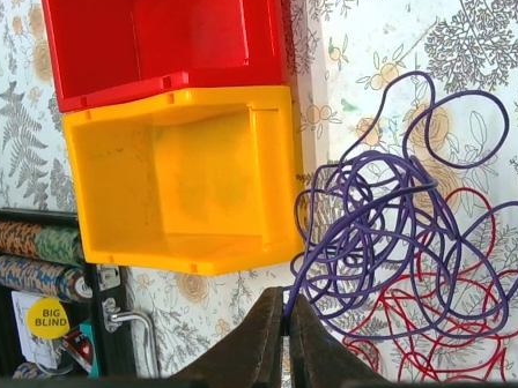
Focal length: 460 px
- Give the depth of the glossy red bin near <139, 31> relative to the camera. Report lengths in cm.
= 39.1
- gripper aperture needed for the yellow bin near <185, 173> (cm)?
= 11.7
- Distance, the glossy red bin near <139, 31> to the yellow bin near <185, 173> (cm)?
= 12.9
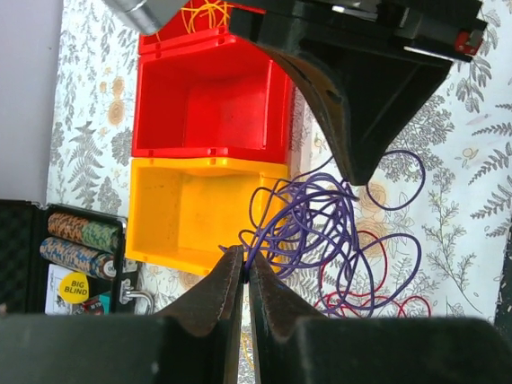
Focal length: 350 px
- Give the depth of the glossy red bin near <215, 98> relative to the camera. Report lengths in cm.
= 44.8
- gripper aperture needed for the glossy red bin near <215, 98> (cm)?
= 11.9
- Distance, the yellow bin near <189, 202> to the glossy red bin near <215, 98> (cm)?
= 13.8
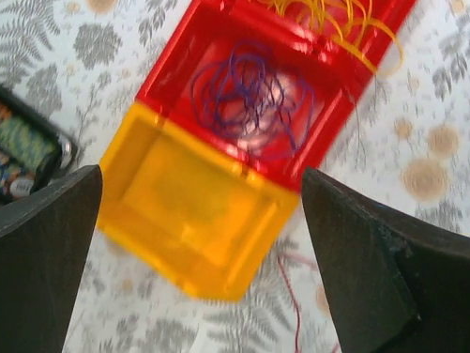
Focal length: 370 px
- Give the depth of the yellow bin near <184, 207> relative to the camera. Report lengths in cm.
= 40.3
